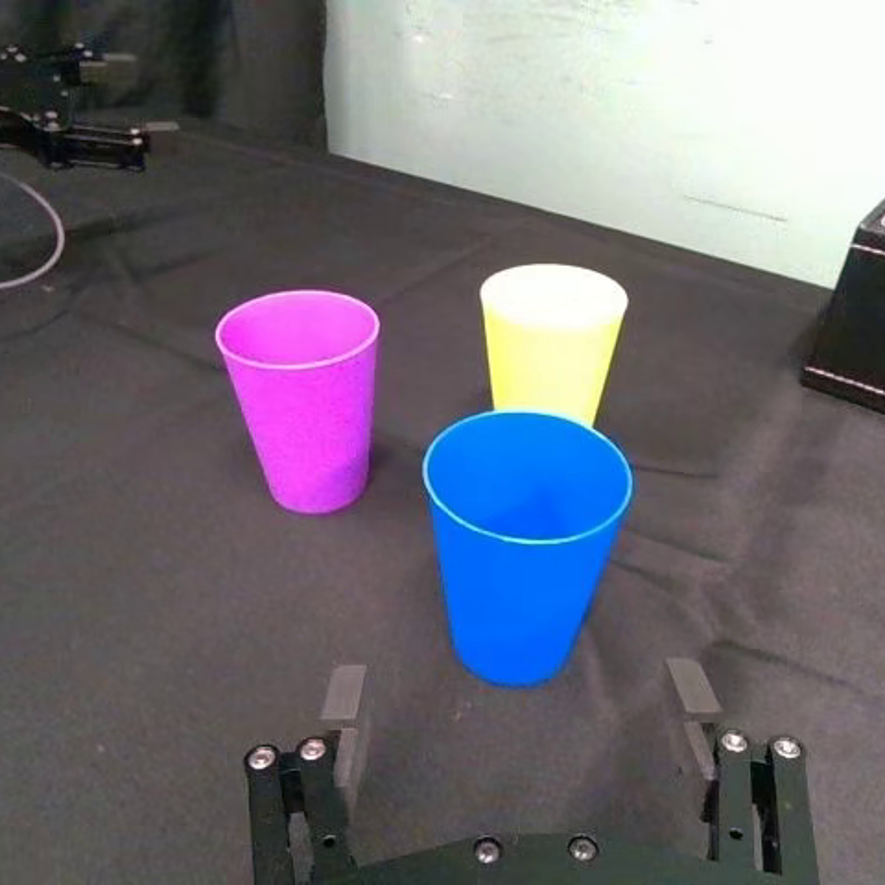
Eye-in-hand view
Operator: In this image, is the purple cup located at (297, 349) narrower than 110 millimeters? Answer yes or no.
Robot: yes
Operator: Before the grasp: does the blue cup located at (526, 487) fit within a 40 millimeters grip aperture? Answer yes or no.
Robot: no
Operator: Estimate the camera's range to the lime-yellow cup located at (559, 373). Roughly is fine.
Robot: Roughly 307 millimeters.
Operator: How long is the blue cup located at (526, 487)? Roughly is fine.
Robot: I'd put the blue cup located at (526, 487) at 92 millimeters.
